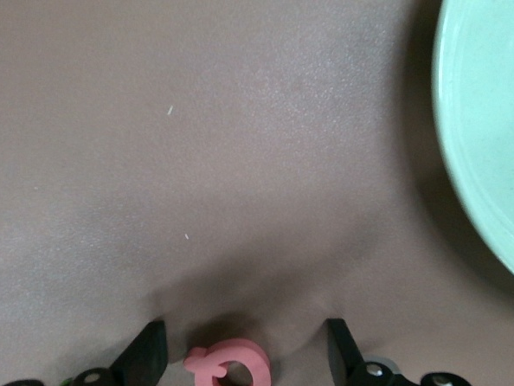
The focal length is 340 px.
How much lateral travel brings the tool tip in line with the pale green plate located at (x=488, y=56)? Measure in centimeters.
9.7 centimetres to the right.
